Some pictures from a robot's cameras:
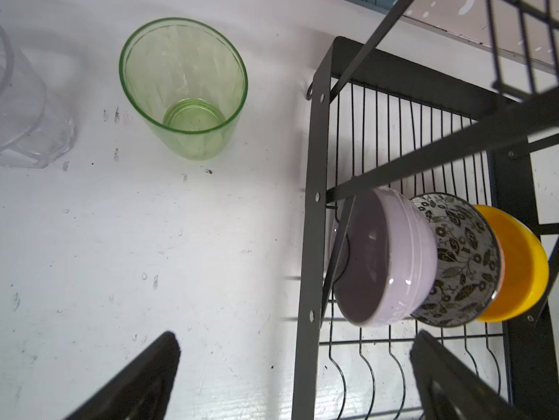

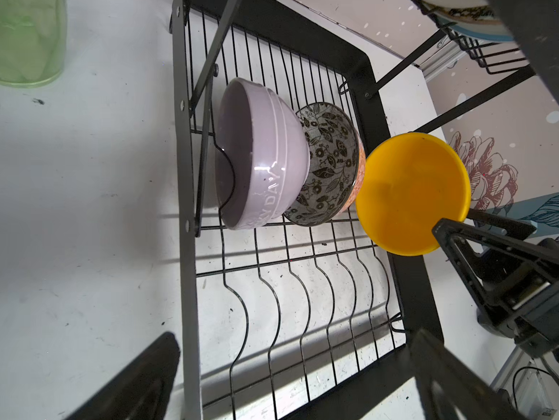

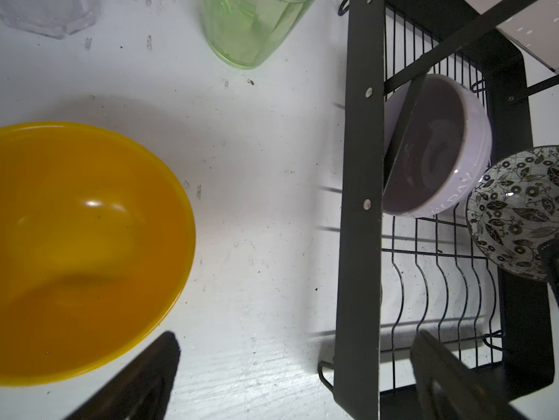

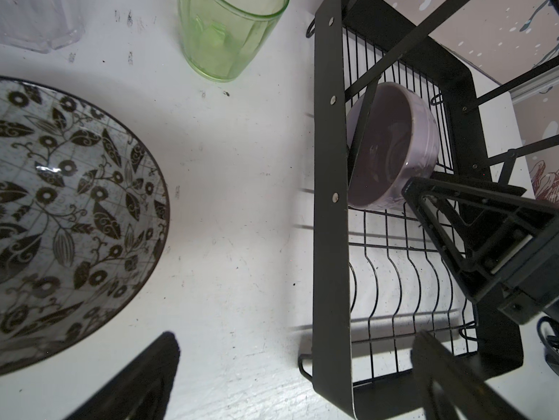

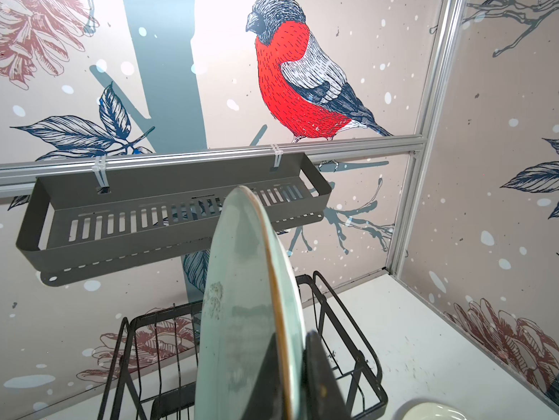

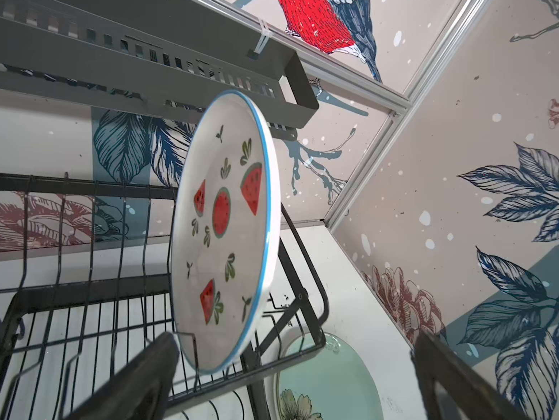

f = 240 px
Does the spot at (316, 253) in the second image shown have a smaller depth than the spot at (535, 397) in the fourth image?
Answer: yes
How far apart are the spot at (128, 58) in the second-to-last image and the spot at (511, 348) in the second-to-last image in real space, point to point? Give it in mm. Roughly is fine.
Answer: 965
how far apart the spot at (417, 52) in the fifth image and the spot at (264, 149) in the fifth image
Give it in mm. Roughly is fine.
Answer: 459
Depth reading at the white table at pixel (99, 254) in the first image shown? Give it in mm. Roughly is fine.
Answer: 224
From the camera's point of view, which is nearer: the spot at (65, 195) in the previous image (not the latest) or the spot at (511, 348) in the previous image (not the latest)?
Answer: spot at (65, 195) in the previous image (not the latest)
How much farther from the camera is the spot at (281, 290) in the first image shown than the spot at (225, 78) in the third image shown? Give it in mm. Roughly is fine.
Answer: 38
